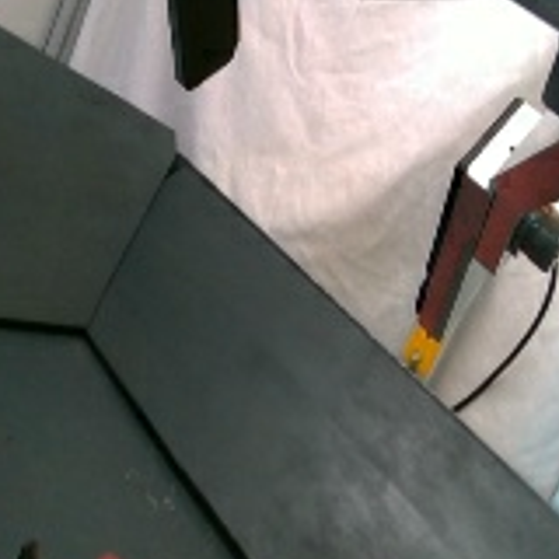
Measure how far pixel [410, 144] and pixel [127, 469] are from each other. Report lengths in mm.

399 mm

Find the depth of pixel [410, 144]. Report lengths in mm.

621 mm

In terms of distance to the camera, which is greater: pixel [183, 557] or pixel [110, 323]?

pixel [110, 323]

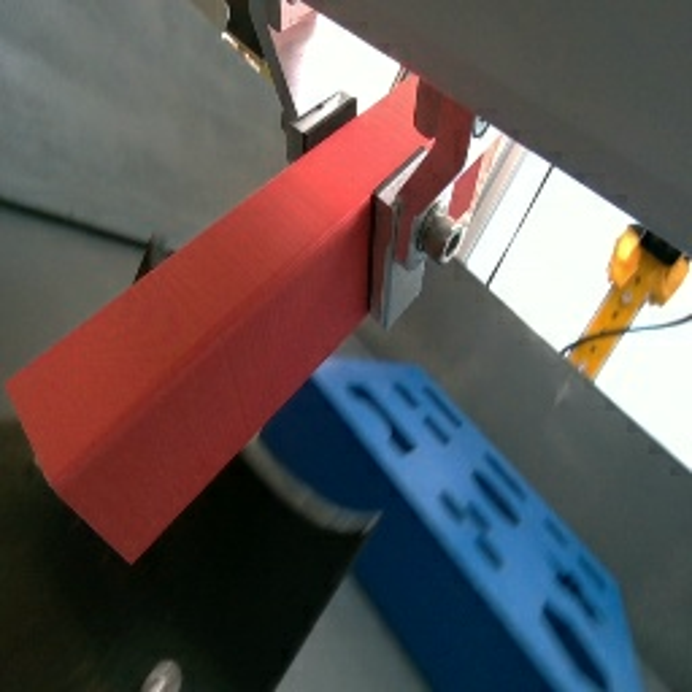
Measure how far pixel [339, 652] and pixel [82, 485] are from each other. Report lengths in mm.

147 mm

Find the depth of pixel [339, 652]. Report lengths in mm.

192 mm

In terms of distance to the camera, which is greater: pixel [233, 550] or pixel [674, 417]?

pixel [674, 417]

